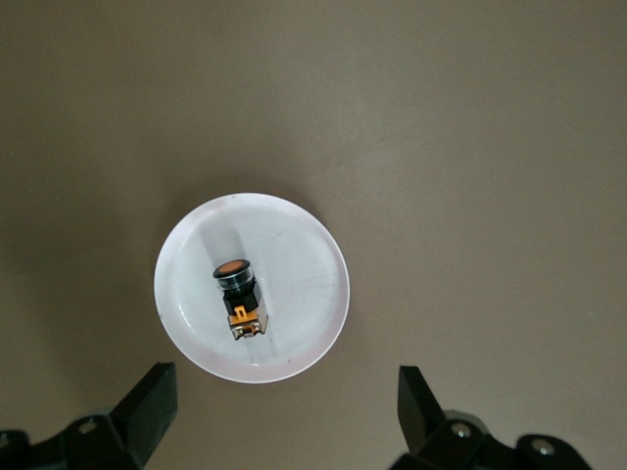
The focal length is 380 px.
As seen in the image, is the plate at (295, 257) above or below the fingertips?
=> above
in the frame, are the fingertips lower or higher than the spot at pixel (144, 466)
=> higher
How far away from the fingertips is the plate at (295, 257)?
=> around 207mm
